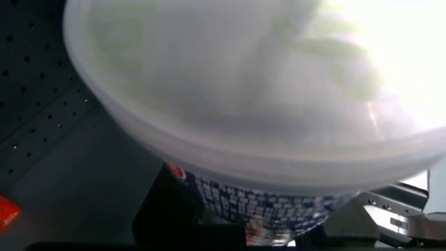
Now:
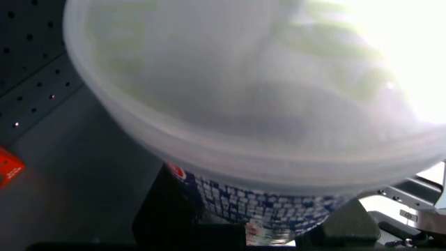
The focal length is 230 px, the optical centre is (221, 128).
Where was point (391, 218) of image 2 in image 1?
[382, 227]
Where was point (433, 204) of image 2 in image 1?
[421, 210]
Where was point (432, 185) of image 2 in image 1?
[418, 191]
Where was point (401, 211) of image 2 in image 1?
[391, 219]
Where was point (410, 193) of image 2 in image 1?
[398, 200]
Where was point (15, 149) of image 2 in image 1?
[12, 194]
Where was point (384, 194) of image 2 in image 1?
[374, 203]
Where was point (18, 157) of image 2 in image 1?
[14, 203]
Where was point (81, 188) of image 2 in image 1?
[77, 227]
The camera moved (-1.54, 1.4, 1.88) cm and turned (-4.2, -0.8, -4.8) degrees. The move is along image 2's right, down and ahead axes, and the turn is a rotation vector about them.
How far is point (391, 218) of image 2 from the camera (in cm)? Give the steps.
Same point in image 1: (382, 227)
Lens distortion: small
Without the rotation = (382, 227) rotated by (4.2, 0.8, 4.8) degrees = (374, 221)
Disparity in x = 374 - 391 = -17 px
Pixels from centre = 374 - 221 = 153 px
Depth = (focal length · move right - pixels from centre · move ahead) / disparity = (230 · (-1.54) - 153 · 1.88) / (-17) = (-354.2 - 287.64) / (-17) = -641.84 / (-17) = 37.8 cm
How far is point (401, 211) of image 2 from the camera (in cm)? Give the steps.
Same point in image 1: (391, 219)
Lens distortion: small
Without the rotation = (391, 219) rotated by (4.2, 0.8, 4.8) degrees = (384, 214)
Disparity in x = 384 - 401 = -17 px
Pixels from centre = 384 - 221 = 163 px
Depth = (focal length · move right - pixels from centre · move ahead) / disparity = (230 · (-1.54) - 163 · 1.88) / (-17) = (-354.2 - 306.44) / (-17) = -660.64 / (-17) = 38.9 cm
